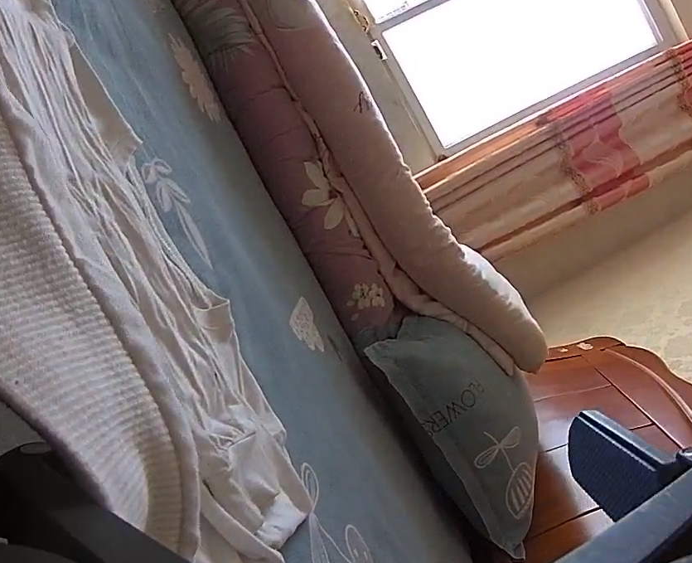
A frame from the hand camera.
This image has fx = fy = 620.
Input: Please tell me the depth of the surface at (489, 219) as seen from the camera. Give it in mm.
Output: 2531
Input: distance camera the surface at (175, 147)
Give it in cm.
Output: 60.9
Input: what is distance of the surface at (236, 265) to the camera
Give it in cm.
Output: 61.6
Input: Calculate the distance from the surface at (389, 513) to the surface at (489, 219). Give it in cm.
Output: 200.8
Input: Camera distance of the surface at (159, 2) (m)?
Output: 0.855
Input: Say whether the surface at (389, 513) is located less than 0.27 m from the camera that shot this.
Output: No.
